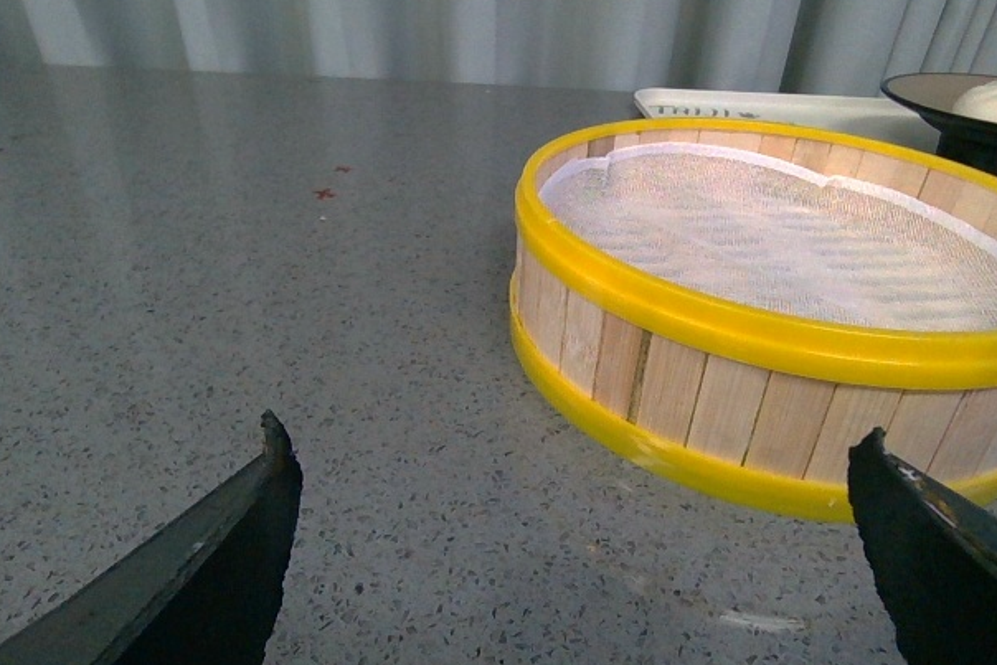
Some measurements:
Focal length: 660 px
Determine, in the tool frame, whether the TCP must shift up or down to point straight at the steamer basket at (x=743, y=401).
Down.
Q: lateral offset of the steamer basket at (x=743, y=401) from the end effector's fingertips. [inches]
2.3 in right.
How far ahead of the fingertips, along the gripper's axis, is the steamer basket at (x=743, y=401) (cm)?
7.7 cm.
